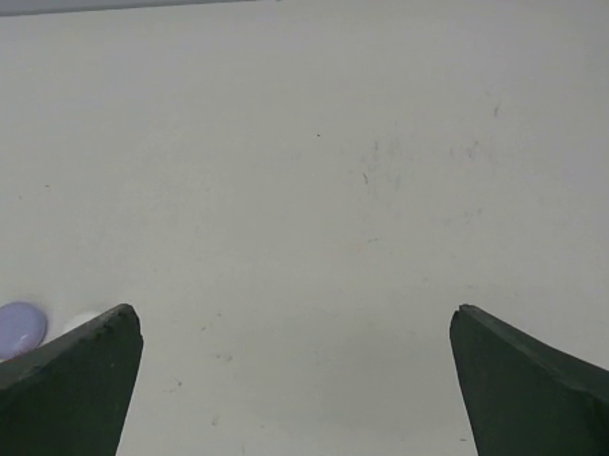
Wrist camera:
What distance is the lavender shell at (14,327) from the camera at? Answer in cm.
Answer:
42.3cm
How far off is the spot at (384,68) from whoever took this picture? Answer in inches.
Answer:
22.6in
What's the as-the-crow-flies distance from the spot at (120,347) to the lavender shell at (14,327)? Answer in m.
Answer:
0.354m
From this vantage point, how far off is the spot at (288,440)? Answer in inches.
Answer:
14.6in
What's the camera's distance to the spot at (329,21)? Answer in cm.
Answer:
63.1cm
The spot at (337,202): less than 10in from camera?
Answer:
No
